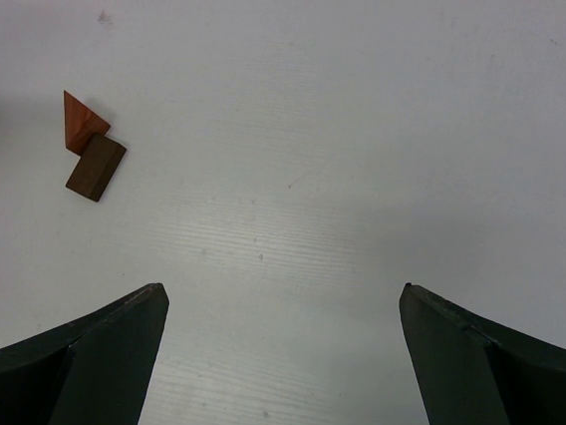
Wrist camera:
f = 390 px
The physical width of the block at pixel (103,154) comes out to 0.03 m.
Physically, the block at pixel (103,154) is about 0.06 m in length.
